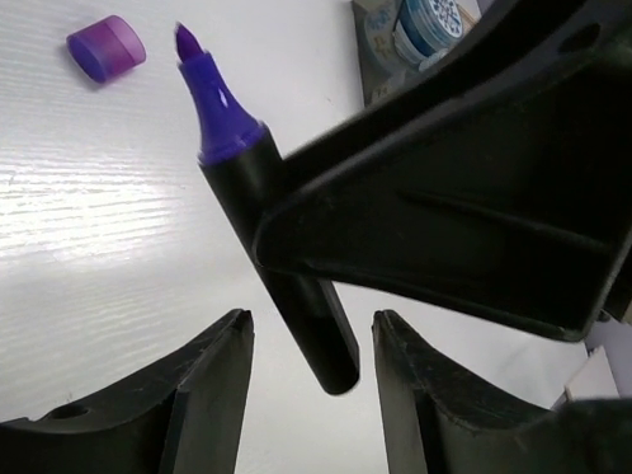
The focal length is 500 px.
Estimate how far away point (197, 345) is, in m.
0.112
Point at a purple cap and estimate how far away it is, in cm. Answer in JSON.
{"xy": [105, 47], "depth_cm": 24.3}
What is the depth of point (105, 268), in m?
0.231
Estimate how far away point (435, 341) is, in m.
0.420
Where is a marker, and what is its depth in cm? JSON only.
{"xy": [241, 162], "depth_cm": 10.4}
